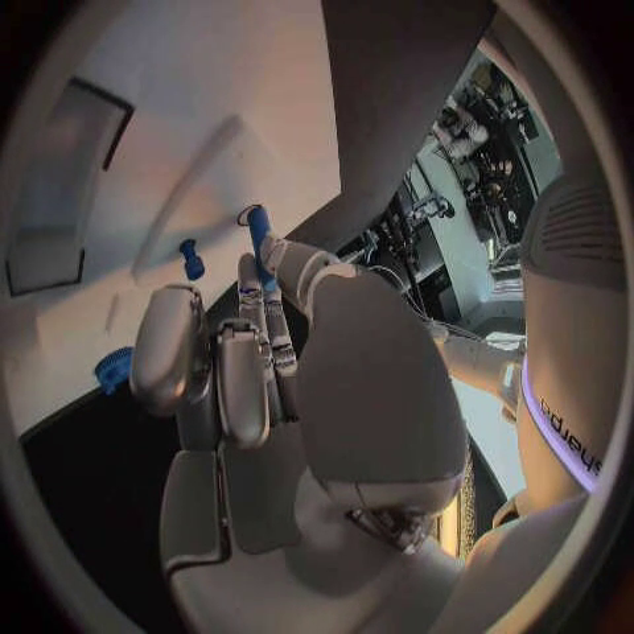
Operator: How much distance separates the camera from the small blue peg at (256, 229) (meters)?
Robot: Estimated at 0.129 m.
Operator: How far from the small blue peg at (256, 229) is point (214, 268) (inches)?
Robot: Straight line: 2.8 in.
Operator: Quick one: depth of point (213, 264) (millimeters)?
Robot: Depth: 156 mm.
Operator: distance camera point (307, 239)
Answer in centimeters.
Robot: That's 30.3 cm.
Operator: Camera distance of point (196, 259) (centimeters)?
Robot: Estimated at 10.2 cm.
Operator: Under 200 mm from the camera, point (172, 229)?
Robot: Yes
